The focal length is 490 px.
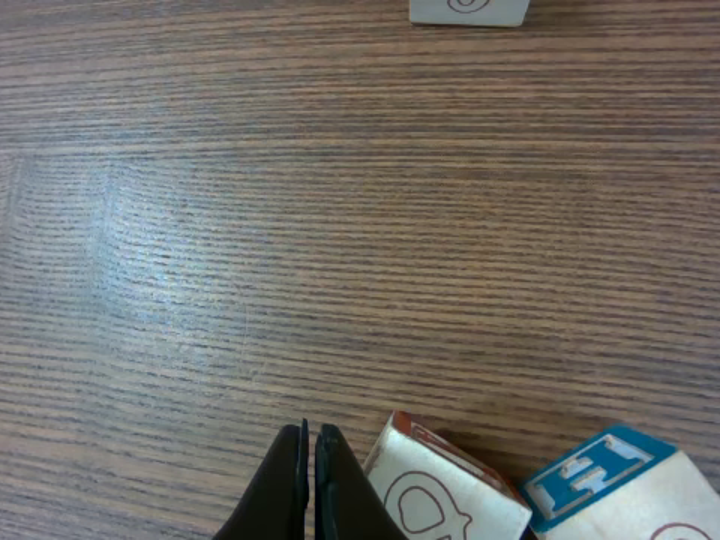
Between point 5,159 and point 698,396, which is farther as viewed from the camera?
point 5,159

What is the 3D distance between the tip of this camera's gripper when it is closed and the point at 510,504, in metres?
0.038

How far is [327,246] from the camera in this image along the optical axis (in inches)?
5.27

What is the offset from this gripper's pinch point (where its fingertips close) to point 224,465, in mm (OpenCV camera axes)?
(-26, 18, 33)

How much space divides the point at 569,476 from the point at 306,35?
13.4 cm

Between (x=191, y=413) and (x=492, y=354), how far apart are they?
82 mm

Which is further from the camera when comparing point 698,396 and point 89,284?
point 89,284

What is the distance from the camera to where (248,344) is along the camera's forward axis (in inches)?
5.19

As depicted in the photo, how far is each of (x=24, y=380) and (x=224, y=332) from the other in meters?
0.066

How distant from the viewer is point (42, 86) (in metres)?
0.153

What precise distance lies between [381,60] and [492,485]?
0.113 m

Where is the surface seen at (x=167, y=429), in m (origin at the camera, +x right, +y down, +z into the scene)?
(-0.054, 0.044, 0.130)

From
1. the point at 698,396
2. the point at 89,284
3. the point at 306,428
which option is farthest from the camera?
the point at 89,284

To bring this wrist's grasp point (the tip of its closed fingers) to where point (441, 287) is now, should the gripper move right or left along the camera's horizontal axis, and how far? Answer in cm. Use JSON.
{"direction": "right", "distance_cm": 3.1}

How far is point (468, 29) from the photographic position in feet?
0.458

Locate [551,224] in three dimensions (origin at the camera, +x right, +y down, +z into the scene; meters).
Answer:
(0.048, -0.012, 0.129)

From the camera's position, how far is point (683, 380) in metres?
0.120

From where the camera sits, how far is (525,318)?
126 mm

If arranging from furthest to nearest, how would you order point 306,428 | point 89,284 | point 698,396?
point 89,284
point 698,396
point 306,428

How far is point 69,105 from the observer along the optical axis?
151 millimetres

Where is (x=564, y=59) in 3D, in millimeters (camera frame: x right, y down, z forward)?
(54, -56, 135)

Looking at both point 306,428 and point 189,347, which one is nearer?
point 306,428

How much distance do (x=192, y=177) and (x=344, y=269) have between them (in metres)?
0.054

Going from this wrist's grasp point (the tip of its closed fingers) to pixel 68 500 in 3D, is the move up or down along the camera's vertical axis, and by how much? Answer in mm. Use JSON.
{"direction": "down", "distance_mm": 31}

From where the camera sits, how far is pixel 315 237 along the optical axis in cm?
13.5

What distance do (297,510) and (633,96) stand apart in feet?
0.423

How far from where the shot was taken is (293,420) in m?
0.127
